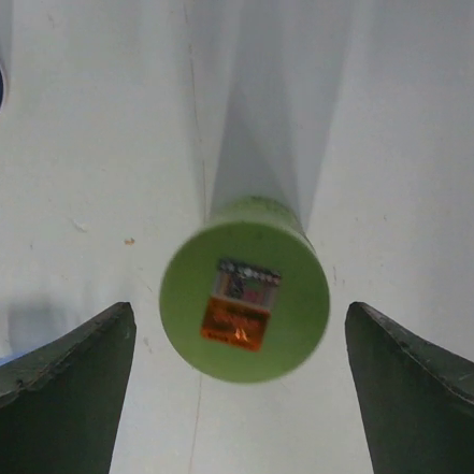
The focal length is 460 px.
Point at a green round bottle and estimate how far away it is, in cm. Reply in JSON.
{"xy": [245, 287], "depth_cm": 13.1}
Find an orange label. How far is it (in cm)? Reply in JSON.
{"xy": [235, 322], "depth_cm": 13.3}
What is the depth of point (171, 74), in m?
0.222
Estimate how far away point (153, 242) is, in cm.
23.9
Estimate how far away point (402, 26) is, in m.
0.212
